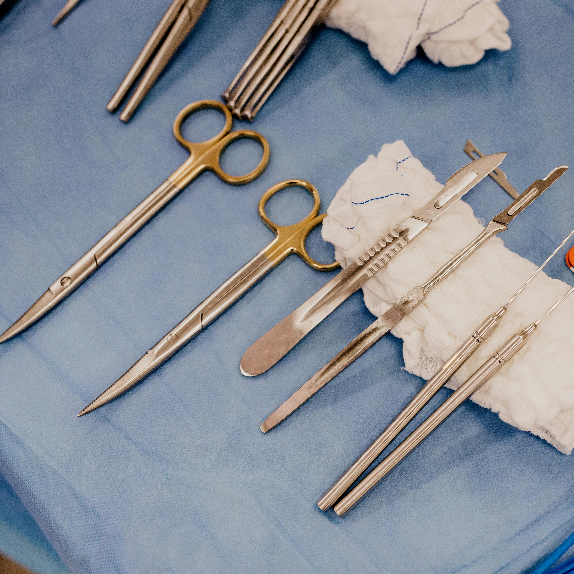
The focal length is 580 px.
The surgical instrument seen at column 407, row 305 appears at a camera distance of 26.8 cm.
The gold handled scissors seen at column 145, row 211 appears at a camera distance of 30.1 cm.
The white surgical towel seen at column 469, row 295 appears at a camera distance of 27.2 cm.
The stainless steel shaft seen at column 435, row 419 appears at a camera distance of 25.9 cm.
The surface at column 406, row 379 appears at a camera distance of 28.8 cm.
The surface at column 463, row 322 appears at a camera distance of 26.7 cm.
